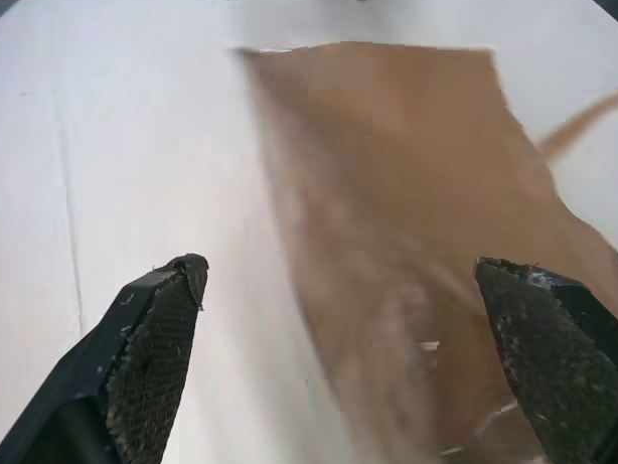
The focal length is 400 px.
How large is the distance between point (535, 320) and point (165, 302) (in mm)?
71

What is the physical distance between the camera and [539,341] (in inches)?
2.91

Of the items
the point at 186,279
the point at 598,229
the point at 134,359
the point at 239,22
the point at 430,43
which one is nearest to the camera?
the point at 134,359

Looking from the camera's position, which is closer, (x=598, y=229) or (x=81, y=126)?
(x=598, y=229)

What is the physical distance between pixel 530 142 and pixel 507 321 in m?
0.157

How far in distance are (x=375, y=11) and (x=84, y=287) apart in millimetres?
307

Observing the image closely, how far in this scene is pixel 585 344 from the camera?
2.49 inches

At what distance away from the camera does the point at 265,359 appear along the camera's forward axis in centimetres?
22.6

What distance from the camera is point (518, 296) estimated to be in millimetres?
81

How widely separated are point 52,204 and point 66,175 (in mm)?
31

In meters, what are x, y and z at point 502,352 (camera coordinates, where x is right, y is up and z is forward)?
(0.043, -0.027, 0.087)

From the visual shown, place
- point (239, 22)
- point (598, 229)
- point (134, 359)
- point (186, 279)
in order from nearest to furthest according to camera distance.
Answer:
point (134, 359)
point (186, 279)
point (598, 229)
point (239, 22)

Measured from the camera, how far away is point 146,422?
0.065m

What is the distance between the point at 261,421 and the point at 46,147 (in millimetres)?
371

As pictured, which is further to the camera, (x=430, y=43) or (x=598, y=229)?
(x=430, y=43)

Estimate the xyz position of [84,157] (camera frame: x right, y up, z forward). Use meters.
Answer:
(-0.215, 0.071, 0.375)

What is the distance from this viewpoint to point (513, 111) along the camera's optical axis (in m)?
0.215

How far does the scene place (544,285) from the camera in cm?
7.6

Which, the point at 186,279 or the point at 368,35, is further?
the point at 368,35

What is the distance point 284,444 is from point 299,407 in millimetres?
22

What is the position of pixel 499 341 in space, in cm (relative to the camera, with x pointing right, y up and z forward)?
(4.3, -2.5, 8.9)

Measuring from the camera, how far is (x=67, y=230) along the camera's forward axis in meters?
0.352

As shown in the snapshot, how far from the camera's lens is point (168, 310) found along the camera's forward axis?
0.077 m
